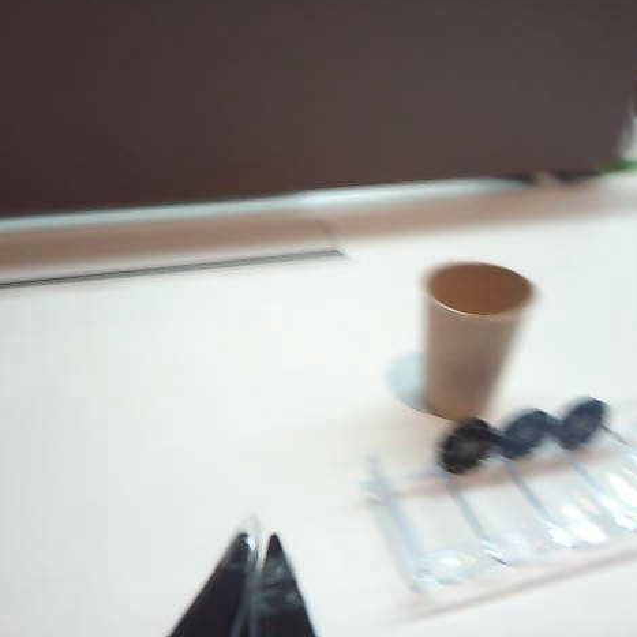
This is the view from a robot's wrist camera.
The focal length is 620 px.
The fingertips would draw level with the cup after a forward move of 31 cm.
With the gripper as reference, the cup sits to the right.
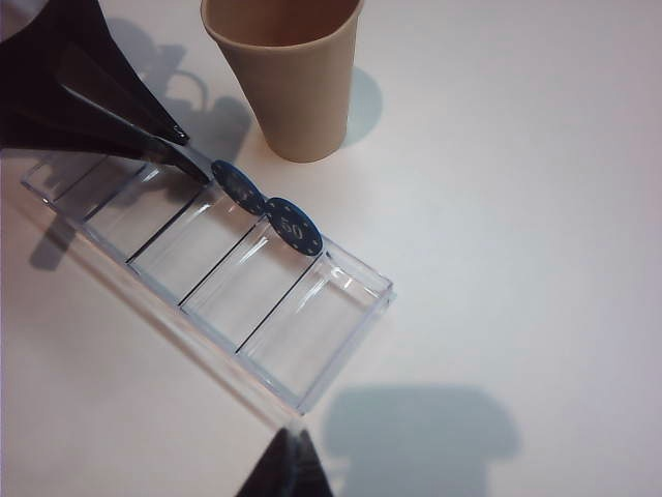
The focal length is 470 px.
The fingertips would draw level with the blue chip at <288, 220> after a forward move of 15 cm.
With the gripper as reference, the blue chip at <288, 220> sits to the left.
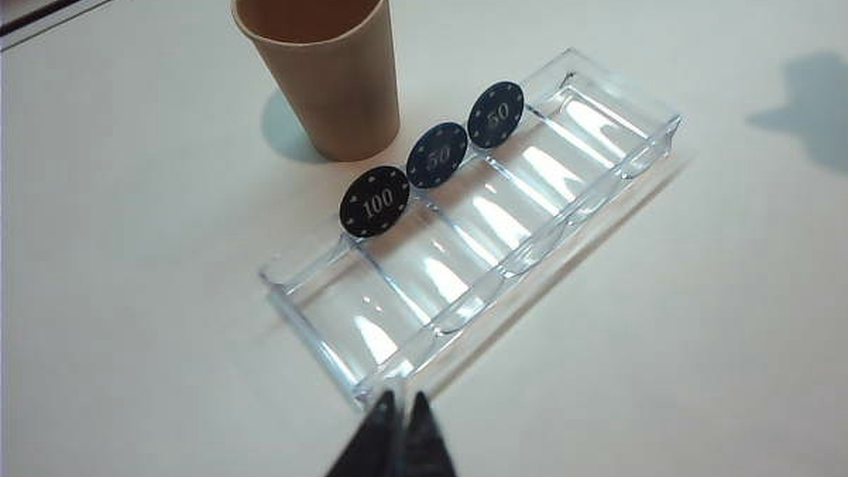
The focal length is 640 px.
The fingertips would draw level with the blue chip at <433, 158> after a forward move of 21 cm.
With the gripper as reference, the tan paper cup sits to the left.
